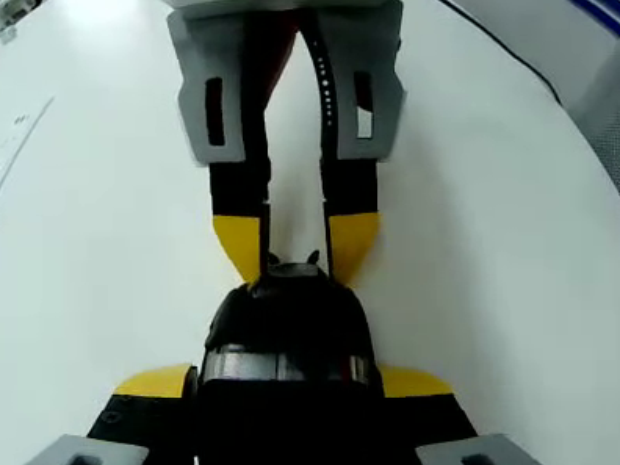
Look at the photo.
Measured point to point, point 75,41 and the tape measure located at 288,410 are sixty-one centimetres apart.
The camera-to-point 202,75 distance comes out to twelve centimetres.
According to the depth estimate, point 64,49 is thirty-seven centimetres from the camera.
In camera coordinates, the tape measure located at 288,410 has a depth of seven centimetres.
